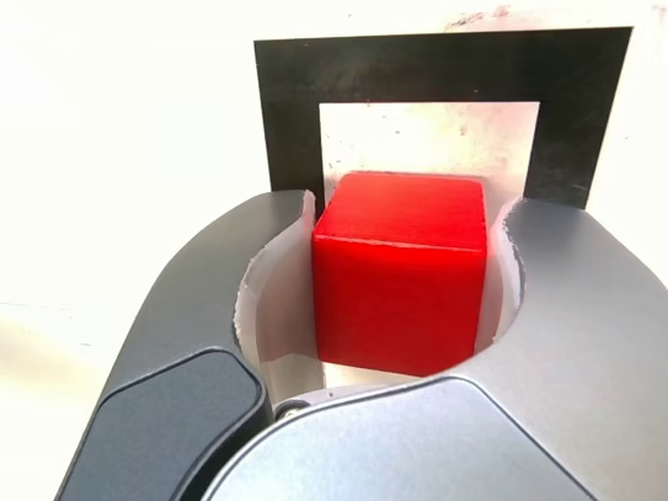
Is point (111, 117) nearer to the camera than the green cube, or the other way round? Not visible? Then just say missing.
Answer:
missing
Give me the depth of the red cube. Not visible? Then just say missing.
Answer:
11.3 centimeters
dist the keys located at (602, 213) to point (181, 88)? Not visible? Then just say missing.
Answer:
missing
